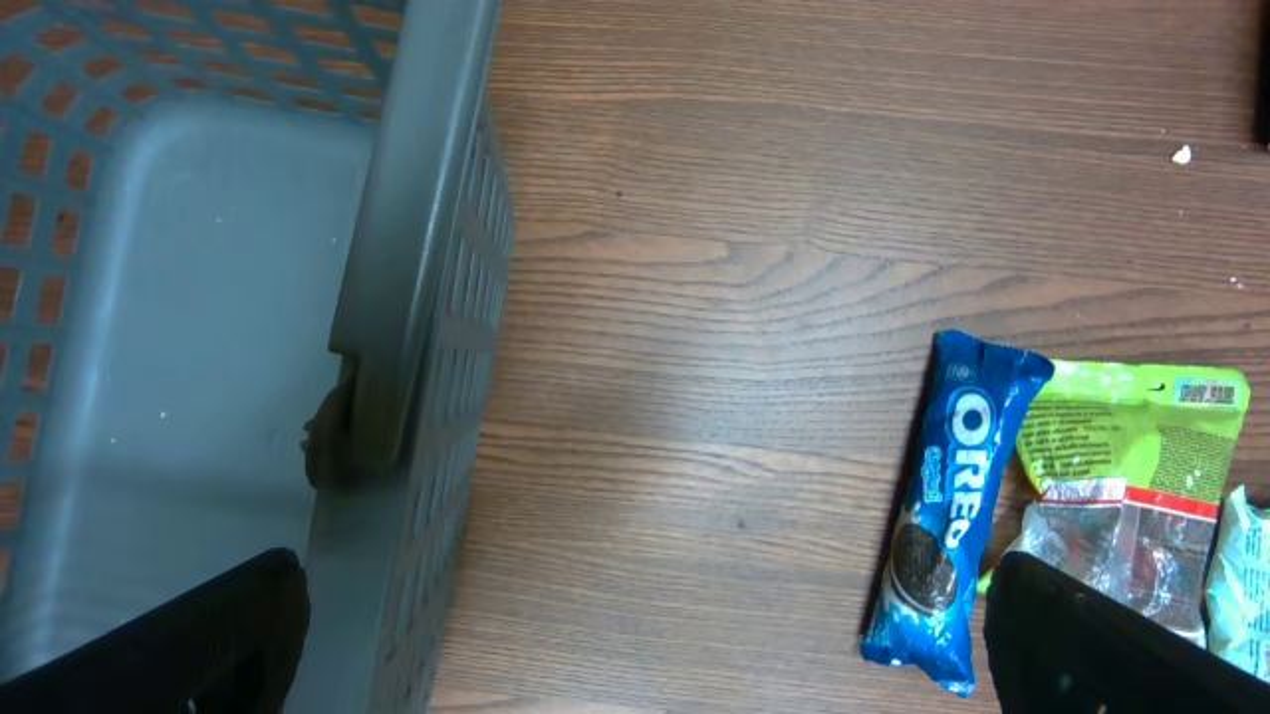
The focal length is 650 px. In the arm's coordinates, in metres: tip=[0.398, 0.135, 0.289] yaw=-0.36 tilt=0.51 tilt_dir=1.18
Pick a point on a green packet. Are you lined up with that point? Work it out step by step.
Green packet: at (1132, 425)
Where the gripper would land: (626, 440)
Error right in the image ~ 0.290 m
Error up in the image ~ 0.013 m
Image right, in the arm's axes = (cos(yaw), sin(yaw)) = (cos(-0.36), sin(-0.36)) = (0.936, -0.352)
Image up, in the arm's axes = (-sin(yaw), cos(yaw)) = (0.352, 0.936)
Move = error right * image right + error up * image up = 0.290 * (0.936, -0.352) + 0.013 * (0.352, 0.936) = (0.276, -0.090) m
New position = tip + move = (0.398, 0.135) + (0.276, -0.090) = (0.674, 0.045) m
Distance to move = sqrt(0.276**2 + (-0.090)**2) = 0.290 m
Lined up (within 0.02 m)? 0.290 >= 0.02, so no
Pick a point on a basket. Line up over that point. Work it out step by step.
Basket: at (258, 207)
Where the gripper would land: (626, 440)
Error right in the image ~ -0.222 m
Error up in the image ~ 0.135 m
Image right, in the arm's axes = (cos(yaw), sin(yaw)) = (cos(-0.36), sin(-0.36)) = (0.936, -0.352)
Image up, in the arm's axes = (-sin(yaw), cos(yaw)) = (0.352, 0.936)
Move = error right * image right + error up * image up = -0.222 * (0.936, -0.352) + 0.135 * (0.352, 0.936) = (-0.160, 0.205) m
New position = tip + move = (0.398, 0.135) + (-0.160, 0.205) = (0.238, 0.340) m
Distance to move = sqrt((-0.160)**2 + 0.205**2) = 0.260 m
Lined up before moving (within 0.02 m)? 0.260 >= 0.02, so no
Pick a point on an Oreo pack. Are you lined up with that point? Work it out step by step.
Oreo pack: at (989, 375)
Where the gripper would land: (626, 440)
Error right in the image ~ 0.206 m
Error up in the image ~ 0.040 m
Image right, in the arm's axes = (cos(yaw), sin(yaw)) = (cos(-0.36), sin(-0.36)) = (0.936, -0.352)
Image up, in the arm's axes = (-sin(yaw), cos(yaw)) = (0.352, 0.936)
Move = error right * image right + error up * image up = 0.206 * (0.936, -0.352) + 0.040 * (0.352, 0.936) = (0.207, -0.035) m
New position = tip + move = (0.398, 0.135) + (0.207, -0.035) = (0.605, 0.100) m
Distance to move = sqrt(0.207**2 + (-0.035)**2) = 0.210 m
Lined up (within 0.02 m)? 0.210 >= 0.02, so no
